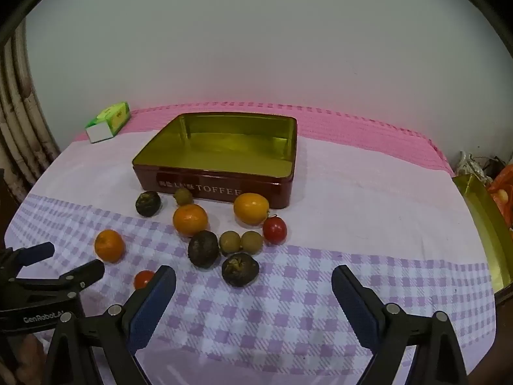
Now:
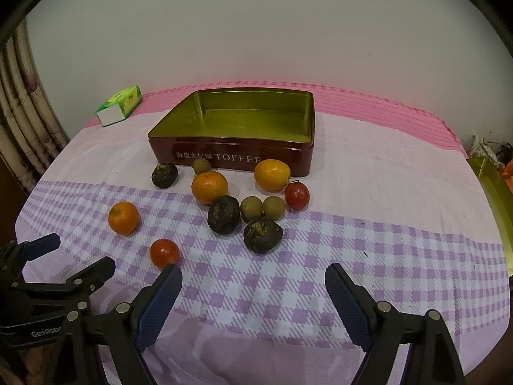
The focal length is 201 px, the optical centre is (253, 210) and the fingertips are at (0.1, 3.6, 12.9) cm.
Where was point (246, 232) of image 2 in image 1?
[224, 266]
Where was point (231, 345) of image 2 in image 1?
[211, 371]
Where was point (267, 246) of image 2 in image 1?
[244, 281]
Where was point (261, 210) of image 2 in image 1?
[239, 245]
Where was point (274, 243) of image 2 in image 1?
[250, 278]
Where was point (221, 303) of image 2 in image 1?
[201, 332]
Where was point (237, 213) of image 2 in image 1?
[216, 249]
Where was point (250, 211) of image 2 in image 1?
[228, 246]
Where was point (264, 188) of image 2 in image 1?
[243, 221]
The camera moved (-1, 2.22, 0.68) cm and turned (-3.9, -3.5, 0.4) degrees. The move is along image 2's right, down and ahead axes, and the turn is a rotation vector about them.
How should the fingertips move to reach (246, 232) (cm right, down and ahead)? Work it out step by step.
In image 1: (224, 266)
Lens distortion: too large to triangulate
Estimated depth ≈ 18.8 cm
Right of the camera = (x − centre x) × depth ÷ focal length = (246 − 253) × 18.8 ÷ 201 = -0.7 cm
Down from the camera = (y − centre y) × depth ÷ focal length = (232 − 210) × 18.8 ÷ 201 = 2.1 cm
Offset = (right, down, depth) − fingertips = (-0.7, 2.1, 18.8) − (0.1, 3.6, 12.9) = (-0.8, -1.5, 5.9) cm
Between the fingers? no
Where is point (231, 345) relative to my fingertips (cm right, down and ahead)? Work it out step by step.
In image 1: (211, 371)
Lens distortion: too large to triangulate
Estimated depth ≈ 14.2 cm
Right of the camera ≈ -1.9 cm
Down from the camera ≈ 11.5 cm
Offset = (right, down, depth) − fingertips = (-1.9, 11.5, 14.2) − (0.1, 3.6, 12.9) = (-2.0, 7.9, 1.3) cm
Between the fingers? no
